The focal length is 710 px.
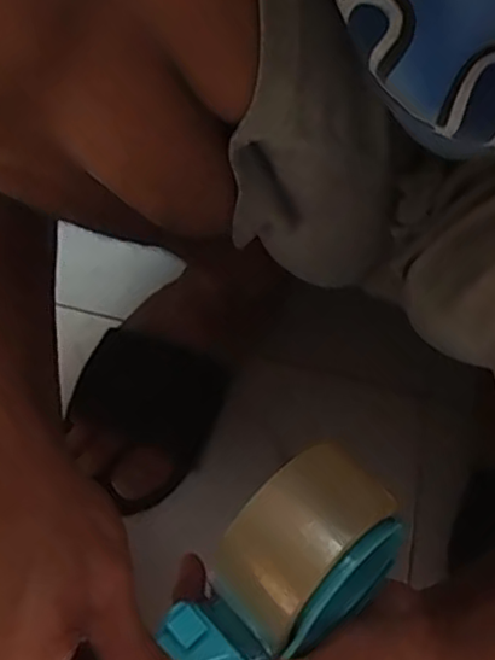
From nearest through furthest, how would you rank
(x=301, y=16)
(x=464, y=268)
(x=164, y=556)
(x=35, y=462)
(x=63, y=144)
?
(x=301, y=16) → (x=63, y=144) → (x=464, y=268) → (x=35, y=462) → (x=164, y=556)

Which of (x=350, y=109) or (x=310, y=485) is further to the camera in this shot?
(x=310, y=485)

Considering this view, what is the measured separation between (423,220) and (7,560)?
261 mm

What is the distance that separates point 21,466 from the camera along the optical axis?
34.3 cm

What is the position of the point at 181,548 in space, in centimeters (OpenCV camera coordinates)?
(-4.6, 15.3, 52.0)

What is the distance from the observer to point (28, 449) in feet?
1.142

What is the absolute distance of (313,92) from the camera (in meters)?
0.246

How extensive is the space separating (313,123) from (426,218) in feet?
0.453

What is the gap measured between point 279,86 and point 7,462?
0.712 feet

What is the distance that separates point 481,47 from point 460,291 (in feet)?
0.452

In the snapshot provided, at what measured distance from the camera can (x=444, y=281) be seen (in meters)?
0.347

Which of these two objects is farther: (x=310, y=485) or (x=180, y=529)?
(x=180, y=529)

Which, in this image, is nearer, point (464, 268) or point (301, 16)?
point (301, 16)

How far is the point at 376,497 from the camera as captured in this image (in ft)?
1.189

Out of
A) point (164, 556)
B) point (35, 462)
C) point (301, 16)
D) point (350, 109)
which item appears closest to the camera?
point (301, 16)

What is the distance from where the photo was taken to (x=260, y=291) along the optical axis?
0.561m

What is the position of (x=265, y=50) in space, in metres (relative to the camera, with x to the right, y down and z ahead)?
(0.005, -0.086, 0.213)

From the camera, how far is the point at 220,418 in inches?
22.23

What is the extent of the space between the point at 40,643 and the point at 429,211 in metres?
0.272

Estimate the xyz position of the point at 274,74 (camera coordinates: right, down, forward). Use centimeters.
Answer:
(0.9, -8.2, 22.3)

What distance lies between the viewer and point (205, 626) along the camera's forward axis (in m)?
0.370

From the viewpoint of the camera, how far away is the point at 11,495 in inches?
13.14

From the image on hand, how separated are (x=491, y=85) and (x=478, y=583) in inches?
12.02
